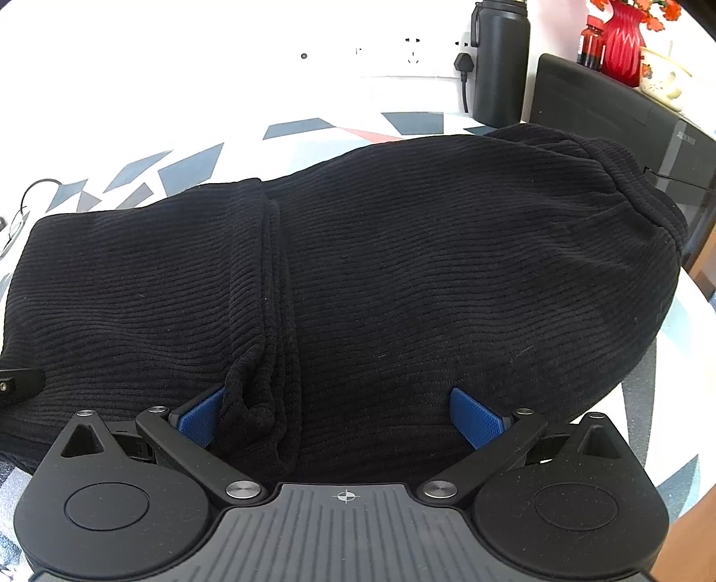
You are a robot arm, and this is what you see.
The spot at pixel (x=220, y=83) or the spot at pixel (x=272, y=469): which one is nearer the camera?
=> The spot at pixel (x=272, y=469).
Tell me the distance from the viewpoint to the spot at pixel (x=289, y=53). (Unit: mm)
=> 401 mm.
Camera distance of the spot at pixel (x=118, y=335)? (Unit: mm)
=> 165 mm.
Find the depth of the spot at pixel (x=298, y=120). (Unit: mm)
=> 480 mm.
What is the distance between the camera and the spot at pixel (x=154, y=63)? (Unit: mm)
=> 366 mm.
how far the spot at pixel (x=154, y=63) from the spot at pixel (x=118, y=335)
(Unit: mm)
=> 494 mm.
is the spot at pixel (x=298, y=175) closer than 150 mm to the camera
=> No.
